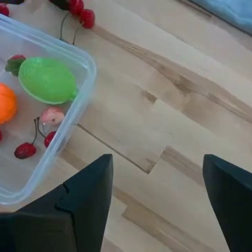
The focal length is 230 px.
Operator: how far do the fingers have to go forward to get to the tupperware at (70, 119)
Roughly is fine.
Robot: 12 cm
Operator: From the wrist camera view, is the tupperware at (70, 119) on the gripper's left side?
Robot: yes
